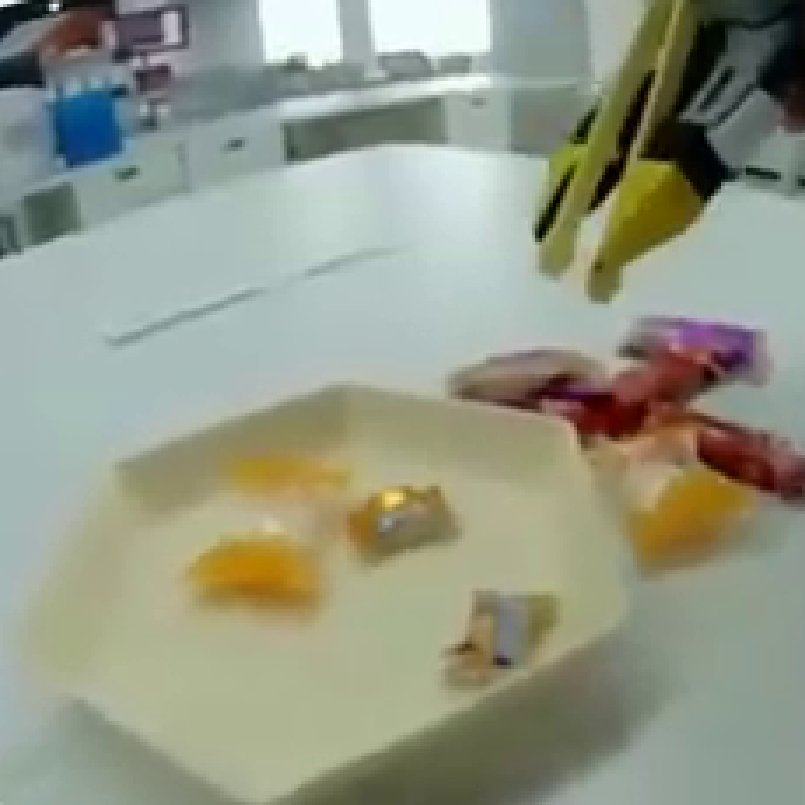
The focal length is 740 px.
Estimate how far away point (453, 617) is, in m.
0.252
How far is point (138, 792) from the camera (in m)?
0.202
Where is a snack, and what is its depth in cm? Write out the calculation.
Location: (397, 519)
Opposite edges: (352, 533), (446, 504)
Size in the image = sqrt((446 - 352)**2 + (533 - 504)**2) = 98 px
Real size ~ 3.9 cm
Depth = focal length * real size / size in the image = 740 * 3.9 / 98 = 29.4 cm
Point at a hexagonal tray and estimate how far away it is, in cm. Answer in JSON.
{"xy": [264, 701], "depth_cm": 22.5}
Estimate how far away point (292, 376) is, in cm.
44.5
